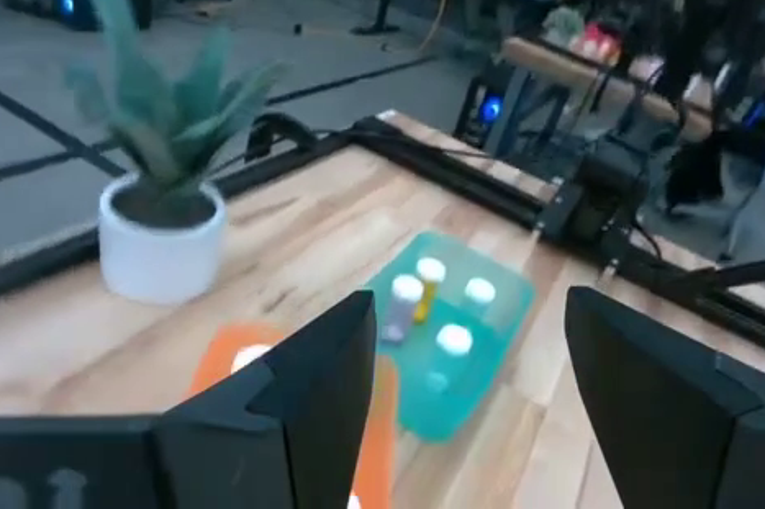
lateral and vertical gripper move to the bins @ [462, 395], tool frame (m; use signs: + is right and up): [0.03, -0.25]
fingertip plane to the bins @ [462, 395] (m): 0.29
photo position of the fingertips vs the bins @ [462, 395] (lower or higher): higher
